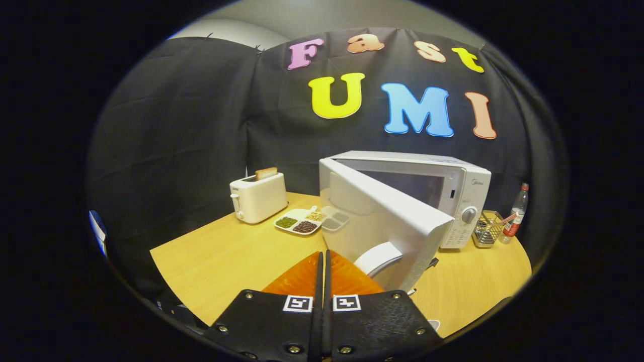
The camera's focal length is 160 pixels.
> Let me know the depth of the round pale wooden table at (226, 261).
337 millimetres.
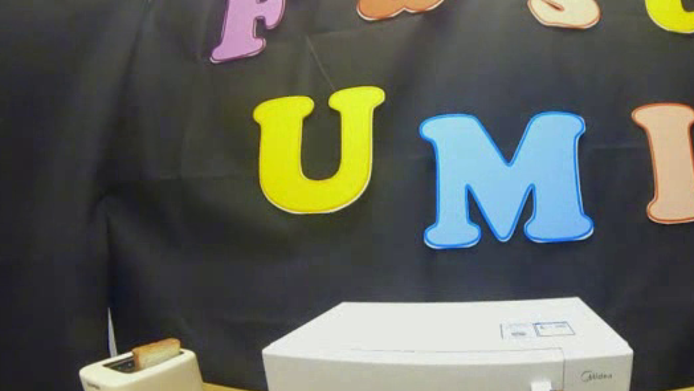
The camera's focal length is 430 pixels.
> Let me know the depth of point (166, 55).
1123 millimetres.
